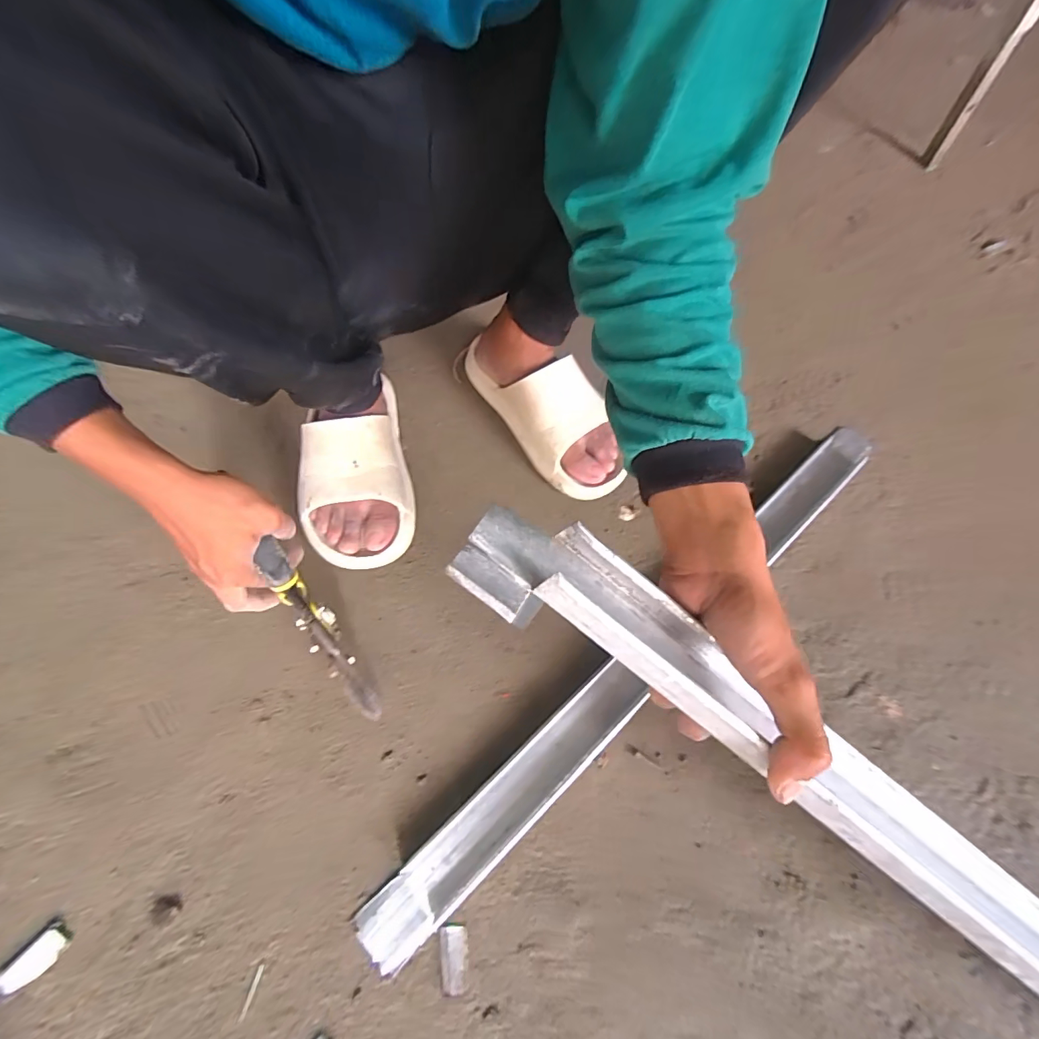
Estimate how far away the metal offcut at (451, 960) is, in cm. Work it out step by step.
Edge pixels: (452, 924), (455, 997)
Physical size ≈ 5.6 cm
Apparent size = √((455 − 452)² + (997 − 924)²) = 73 px
Focal length ≈ 450 px
Distance from the camera = focal length × physical size / apparent size = 450 × 5.6 / 73 = 34.5 cm
